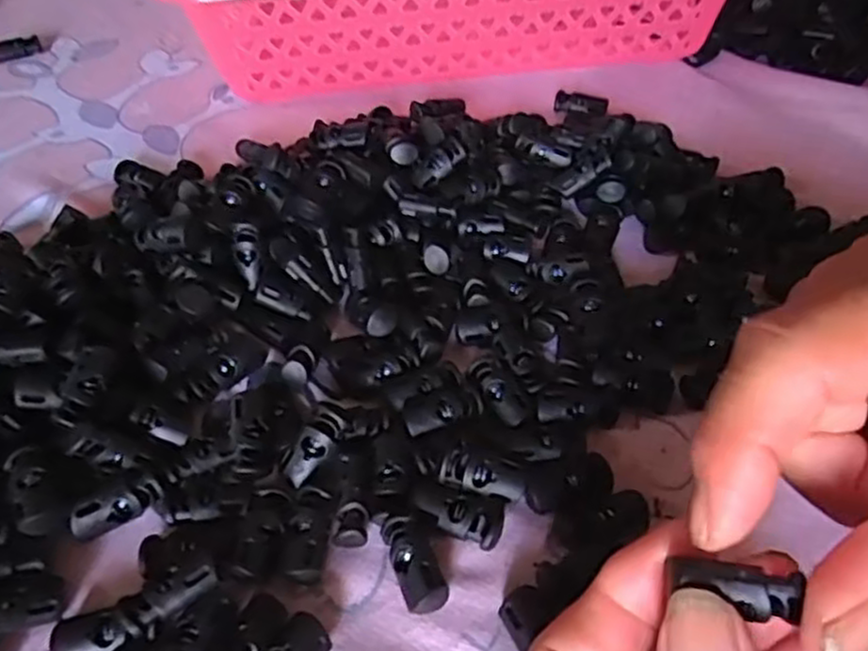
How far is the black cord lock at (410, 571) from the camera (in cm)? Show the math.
Edges: (397, 514), (433, 612)
True span ≈ 3.1 cm
Span in the image = √((433 − 397)² + (612 − 514)²) = 104 px
Focal length ≈ 730 px
Depth = focal length × true span ÷ span in the image = 730 × 3.1 ÷ 104 = 21.8 cm
